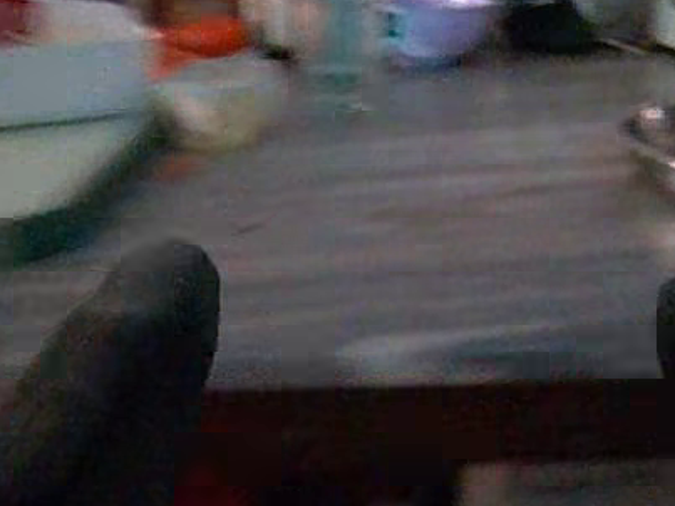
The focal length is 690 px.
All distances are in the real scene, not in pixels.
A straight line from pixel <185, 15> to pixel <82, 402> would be 76.4 cm long.
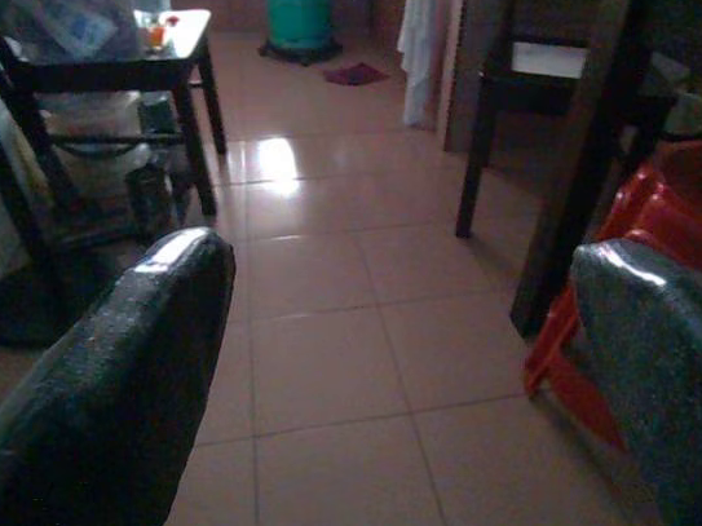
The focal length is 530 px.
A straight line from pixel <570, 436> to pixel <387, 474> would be 33.4 cm long.
